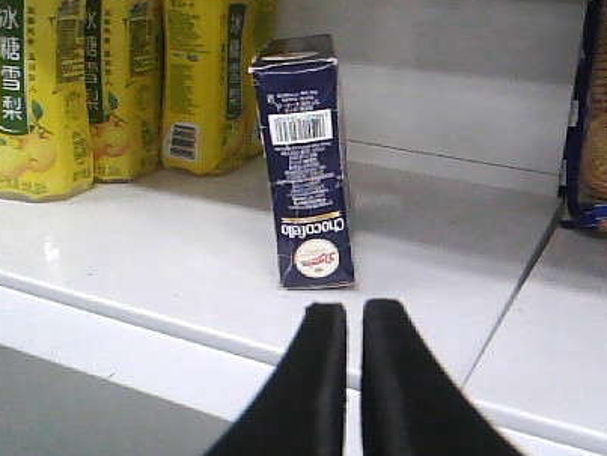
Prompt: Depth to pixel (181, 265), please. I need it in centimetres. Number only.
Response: 43.0

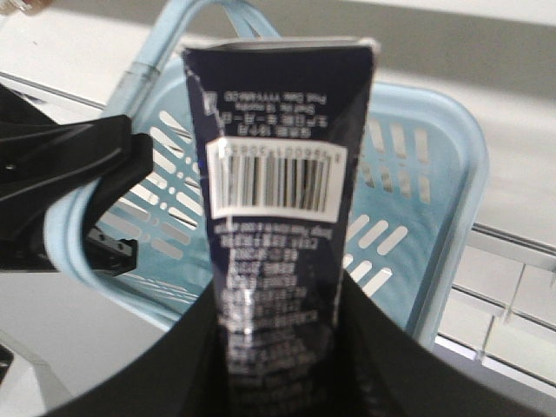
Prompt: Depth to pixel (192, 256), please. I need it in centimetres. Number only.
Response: 45.6

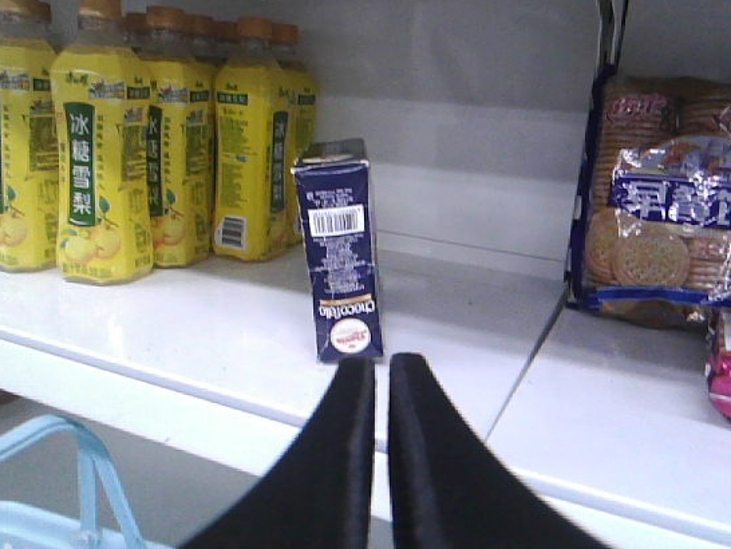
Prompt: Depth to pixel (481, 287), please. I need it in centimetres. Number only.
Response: 57.8

